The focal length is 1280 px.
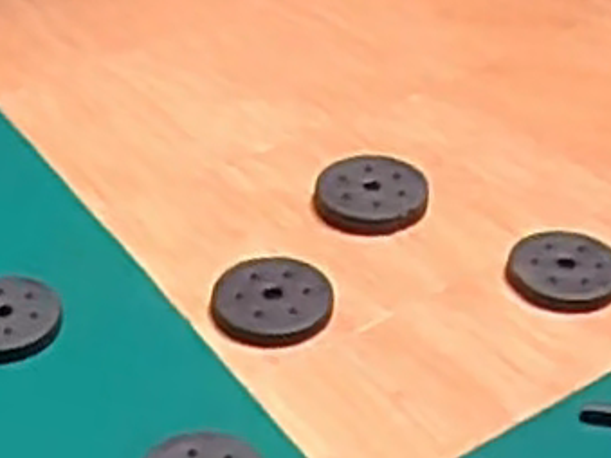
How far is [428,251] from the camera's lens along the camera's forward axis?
199.4cm

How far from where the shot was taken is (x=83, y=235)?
2.056 metres

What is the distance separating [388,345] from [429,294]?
0.458 ft

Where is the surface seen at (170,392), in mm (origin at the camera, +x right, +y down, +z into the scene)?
(-188, 225, 1772)

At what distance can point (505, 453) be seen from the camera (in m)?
1.651

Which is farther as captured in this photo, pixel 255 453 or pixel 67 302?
pixel 67 302

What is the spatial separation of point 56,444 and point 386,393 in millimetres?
455

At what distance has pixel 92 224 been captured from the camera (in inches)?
82.56

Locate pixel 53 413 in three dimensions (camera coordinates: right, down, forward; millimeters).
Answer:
(-350, 256, 1762)

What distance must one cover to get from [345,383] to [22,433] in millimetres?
449

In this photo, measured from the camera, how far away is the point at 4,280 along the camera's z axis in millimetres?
1918

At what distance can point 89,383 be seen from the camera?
1792 millimetres

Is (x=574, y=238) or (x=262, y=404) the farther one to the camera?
(x=574, y=238)

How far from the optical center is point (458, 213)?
2034 millimetres

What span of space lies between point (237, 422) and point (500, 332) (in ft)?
1.338

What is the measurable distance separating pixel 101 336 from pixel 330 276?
359 mm

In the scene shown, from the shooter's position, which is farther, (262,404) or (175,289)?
(175,289)

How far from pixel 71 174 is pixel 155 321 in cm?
45.0

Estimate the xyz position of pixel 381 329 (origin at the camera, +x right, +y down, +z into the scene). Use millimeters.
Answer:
(106, 142, 1855)

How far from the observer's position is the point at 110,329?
1.881 m

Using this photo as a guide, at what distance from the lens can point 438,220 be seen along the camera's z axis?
2011 millimetres
